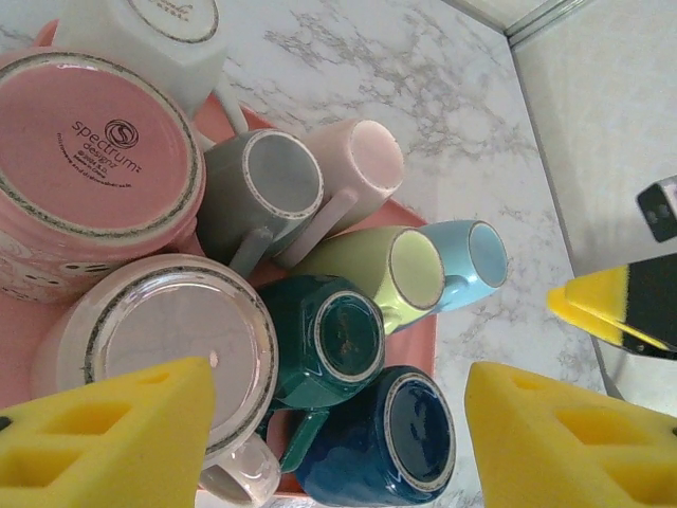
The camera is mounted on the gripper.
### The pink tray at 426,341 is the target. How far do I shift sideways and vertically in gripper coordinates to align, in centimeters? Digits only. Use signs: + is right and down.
[8.5, 21.0]

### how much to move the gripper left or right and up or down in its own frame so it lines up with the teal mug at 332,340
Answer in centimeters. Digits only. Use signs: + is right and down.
[-0.5, 6.8]

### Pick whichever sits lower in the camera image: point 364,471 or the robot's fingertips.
point 364,471

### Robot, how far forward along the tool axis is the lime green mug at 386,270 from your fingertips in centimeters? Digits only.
15.3

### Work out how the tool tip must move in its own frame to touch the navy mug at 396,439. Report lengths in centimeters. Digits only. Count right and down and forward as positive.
[3.2, 14.3, 8.9]

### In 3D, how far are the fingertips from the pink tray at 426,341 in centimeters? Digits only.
33.8

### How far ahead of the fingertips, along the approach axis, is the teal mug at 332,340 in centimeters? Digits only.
9.1

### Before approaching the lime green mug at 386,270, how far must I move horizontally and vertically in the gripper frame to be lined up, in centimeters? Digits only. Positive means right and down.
[2.7, 6.5]

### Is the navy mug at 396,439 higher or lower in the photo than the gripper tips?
lower

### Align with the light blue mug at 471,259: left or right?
right

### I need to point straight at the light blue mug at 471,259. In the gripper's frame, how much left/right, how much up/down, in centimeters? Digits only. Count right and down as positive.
[9.8, 8.9]

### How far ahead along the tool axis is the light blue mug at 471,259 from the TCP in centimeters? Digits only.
20.8

